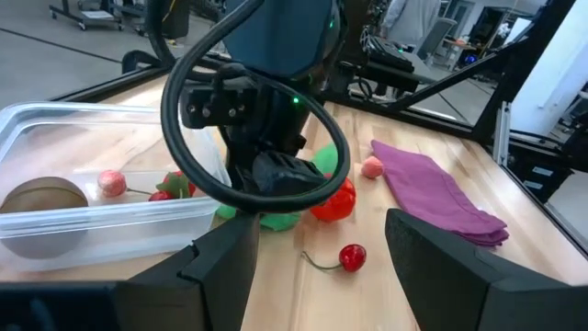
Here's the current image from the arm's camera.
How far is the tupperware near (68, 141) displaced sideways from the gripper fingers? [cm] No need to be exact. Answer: 25cm left
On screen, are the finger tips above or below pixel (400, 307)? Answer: above
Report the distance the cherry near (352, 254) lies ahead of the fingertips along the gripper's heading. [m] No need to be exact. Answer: 0.12m
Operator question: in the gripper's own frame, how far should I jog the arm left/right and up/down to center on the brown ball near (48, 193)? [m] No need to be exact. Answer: 0.20m left, then 0.04m down
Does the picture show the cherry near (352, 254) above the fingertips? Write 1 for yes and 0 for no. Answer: 0
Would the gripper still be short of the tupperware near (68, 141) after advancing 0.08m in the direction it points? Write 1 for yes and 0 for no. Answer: 1
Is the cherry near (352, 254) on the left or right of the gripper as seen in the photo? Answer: right
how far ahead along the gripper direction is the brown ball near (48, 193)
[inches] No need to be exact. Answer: 4in
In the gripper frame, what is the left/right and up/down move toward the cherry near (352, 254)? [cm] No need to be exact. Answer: 4cm right, then 10cm down
